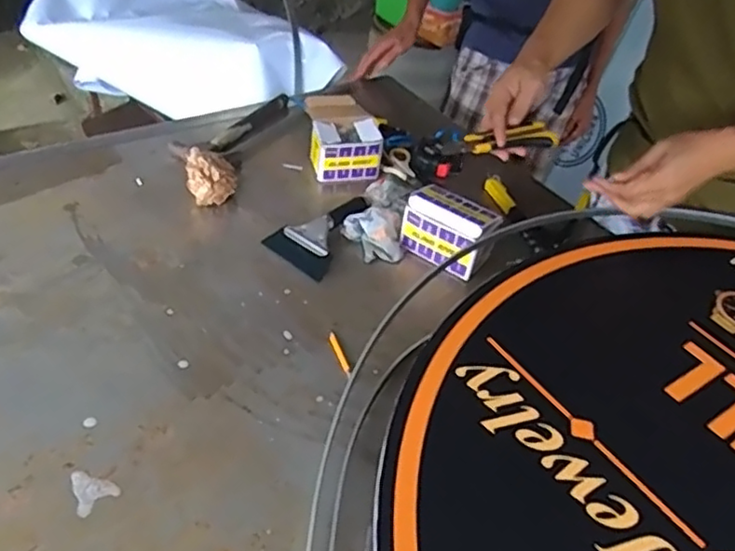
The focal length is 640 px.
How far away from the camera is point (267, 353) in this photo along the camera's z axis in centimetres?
85.1

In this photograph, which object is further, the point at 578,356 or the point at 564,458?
the point at 578,356

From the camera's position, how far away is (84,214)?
1.03 meters

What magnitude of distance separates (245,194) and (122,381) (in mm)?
440

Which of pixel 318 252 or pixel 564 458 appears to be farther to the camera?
pixel 318 252

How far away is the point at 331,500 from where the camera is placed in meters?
0.68

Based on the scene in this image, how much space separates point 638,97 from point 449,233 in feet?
1.25

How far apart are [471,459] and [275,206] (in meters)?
0.66

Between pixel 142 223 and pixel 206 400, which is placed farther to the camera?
pixel 142 223

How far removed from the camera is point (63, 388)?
2.550 ft

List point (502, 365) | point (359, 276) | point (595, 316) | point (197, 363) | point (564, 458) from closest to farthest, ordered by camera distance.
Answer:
1. point (564, 458)
2. point (502, 365)
3. point (595, 316)
4. point (197, 363)
5. point (359, 276)

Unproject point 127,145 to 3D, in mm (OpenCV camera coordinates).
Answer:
(-445, -241, 1187)

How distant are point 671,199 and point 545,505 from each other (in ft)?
1.45

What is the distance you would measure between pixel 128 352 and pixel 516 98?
62.9 cm

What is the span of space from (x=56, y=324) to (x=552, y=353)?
646 millimetres

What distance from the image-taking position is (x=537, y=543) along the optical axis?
52.8 centimetres

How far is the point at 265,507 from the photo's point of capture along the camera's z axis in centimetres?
68.6

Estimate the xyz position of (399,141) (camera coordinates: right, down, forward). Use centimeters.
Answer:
(6.2, -26.3, 125.2)

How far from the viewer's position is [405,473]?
562 mm

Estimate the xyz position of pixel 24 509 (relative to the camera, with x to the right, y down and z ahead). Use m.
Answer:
(-0.356, 0.243, 0.664)

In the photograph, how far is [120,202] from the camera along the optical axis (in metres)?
1.06

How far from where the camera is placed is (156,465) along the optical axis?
707 millimetres

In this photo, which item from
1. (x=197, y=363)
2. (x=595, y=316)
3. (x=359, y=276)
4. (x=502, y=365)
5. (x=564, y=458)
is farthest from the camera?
(x=359, y=276)
